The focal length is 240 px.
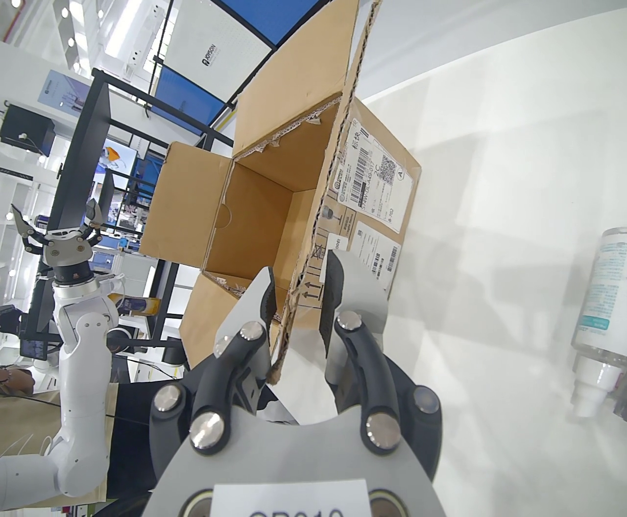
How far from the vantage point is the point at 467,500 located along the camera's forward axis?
0.207m

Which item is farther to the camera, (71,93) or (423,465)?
(71,93)

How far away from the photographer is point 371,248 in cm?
29.1

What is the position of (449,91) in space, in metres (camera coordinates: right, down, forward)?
(0.195, -0.230, 0.311)

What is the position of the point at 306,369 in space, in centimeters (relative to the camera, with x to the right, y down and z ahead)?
(-0.5, 20.0, 41.5)

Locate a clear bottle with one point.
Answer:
[600, 294]

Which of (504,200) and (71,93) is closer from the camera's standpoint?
(504,200)

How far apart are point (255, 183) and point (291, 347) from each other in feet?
1.118

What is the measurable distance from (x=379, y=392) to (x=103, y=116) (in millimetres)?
1098

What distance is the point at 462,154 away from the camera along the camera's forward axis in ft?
0.926

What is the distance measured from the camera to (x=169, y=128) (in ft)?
10.963

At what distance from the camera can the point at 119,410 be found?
0.641 meters

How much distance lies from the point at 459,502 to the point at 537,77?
0.449 meters

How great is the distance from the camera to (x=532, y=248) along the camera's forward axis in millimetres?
213

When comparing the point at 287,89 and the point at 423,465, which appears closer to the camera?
the point at 423,465

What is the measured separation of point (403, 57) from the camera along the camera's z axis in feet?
3.969

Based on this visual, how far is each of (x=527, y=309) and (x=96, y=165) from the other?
1252mm

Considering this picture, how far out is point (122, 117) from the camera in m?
3.023
